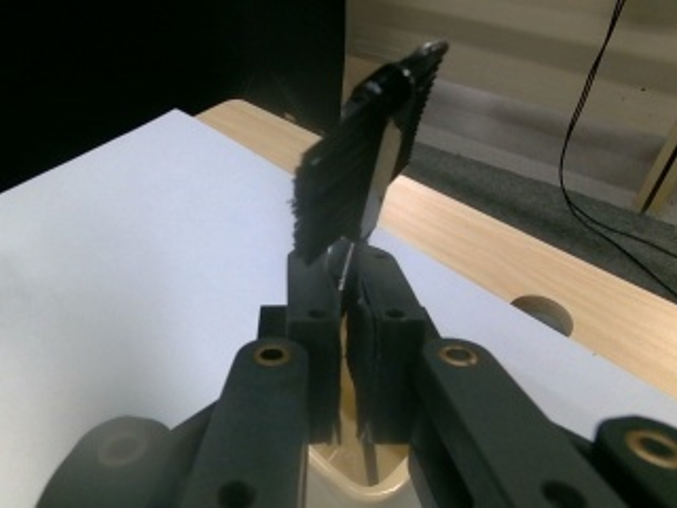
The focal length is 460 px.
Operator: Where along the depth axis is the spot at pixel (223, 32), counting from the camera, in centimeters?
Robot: The depth is 100.3 centimeters.
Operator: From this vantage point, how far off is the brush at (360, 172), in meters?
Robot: Roughly 0.079 meters from the viewpoint.
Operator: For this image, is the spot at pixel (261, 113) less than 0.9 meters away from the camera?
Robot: Yes.
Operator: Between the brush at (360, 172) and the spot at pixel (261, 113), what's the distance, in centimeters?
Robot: I get 63.4 centimeters.
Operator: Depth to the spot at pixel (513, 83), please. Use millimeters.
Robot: It's roughly 1401 millimeters from the lens.
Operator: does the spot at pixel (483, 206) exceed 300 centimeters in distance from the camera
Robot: No.
